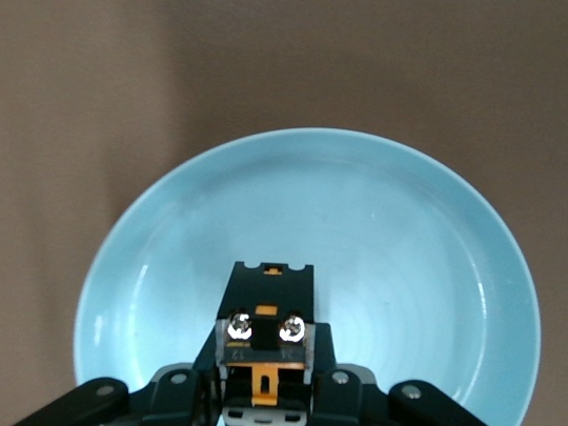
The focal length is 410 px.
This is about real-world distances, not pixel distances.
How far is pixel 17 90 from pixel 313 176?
0.122m

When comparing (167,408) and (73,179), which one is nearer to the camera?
(167,408)

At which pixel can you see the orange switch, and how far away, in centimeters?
(268, 312), 12.1 centimeters

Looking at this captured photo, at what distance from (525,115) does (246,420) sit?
156 mm

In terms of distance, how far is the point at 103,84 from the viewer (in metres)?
0.162

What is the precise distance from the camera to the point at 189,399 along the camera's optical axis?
107 millimetres

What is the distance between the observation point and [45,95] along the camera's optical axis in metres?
0.162

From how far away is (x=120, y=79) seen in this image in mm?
161

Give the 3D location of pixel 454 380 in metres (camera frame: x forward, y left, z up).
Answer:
(0.179, -0.076, -0.074)

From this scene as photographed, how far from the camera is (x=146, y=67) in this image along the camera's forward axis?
6.32 inches

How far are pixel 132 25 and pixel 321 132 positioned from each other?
3.33 inches

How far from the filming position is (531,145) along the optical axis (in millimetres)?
166

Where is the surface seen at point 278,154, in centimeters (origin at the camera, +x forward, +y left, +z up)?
(15.9, 0.2, 2.3)

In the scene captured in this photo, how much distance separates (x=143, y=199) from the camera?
6.04 inches

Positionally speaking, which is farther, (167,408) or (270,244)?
(270,244)

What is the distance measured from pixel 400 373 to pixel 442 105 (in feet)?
0.383

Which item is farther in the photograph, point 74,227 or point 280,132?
point 74,227

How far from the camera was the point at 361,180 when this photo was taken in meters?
0.162
